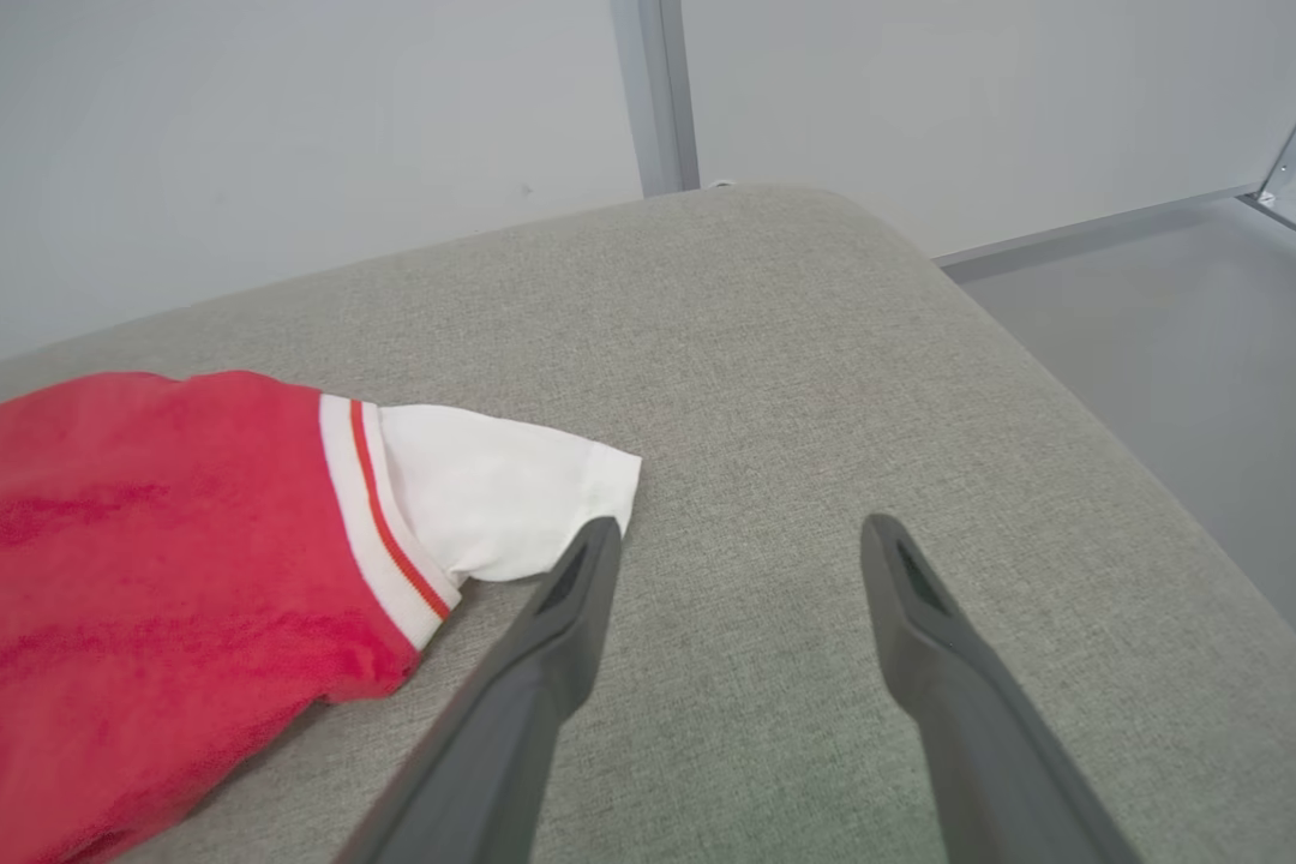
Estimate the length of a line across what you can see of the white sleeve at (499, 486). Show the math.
Real size ≈ 5.3 cm
Opposite edges: (480, 578), (514, 421)
Size in pixels = √((514 - 480)² + (578 - 421)²) = 161 px
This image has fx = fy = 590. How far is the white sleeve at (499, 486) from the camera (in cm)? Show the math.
Distance from the camera = focal length · real size / size in pixels = 590 · 5.3 / 161 = 19.4 cm
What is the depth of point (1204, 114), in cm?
81.1
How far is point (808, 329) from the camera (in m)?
0.28
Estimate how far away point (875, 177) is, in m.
0.69
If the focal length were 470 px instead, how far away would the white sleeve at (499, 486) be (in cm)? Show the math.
Distance from the camera = focal length · real size / size in pixels = 470 · 5.3 / 161 = 15.5 cm
